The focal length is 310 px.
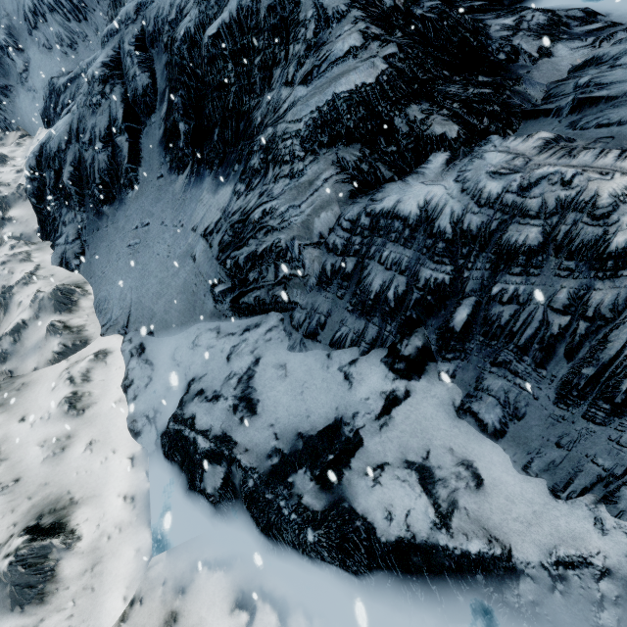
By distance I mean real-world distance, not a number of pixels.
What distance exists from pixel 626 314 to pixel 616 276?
1.02 ft

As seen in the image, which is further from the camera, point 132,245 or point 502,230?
point 132,245

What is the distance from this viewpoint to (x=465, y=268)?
10.2 feet

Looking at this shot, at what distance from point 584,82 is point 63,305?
9.29m

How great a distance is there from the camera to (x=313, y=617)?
3127 millimetres

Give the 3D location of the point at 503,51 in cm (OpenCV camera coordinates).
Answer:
(273, -377, 452)

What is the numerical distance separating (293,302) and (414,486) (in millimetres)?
2683

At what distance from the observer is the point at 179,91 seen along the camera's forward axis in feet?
21.1

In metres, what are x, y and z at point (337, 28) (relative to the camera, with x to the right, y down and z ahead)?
(0.33, -3.95, 4.35)

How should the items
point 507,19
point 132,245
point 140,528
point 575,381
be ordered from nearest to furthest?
point 575,381
point 140,528
point 507,19
point 132,245

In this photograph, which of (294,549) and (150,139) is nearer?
(294,549)

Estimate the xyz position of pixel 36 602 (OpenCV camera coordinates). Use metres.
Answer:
(-3.13, 3.27, 3.55)

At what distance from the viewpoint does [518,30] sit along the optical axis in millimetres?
4637

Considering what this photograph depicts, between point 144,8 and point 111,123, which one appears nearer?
point 111,123

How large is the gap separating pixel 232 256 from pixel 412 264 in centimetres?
283

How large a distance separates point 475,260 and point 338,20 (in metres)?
3.99

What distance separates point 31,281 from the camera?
283 inches

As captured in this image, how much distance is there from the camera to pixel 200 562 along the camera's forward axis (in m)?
3.72

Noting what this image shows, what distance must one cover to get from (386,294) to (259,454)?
237cm

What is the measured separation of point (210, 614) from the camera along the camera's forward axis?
10.8ft

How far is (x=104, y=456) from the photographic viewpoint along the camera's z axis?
15.5 ft

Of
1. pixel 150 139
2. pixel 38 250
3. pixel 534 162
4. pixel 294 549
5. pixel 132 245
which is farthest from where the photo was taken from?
pixel 38 250

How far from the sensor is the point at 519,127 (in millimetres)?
4188
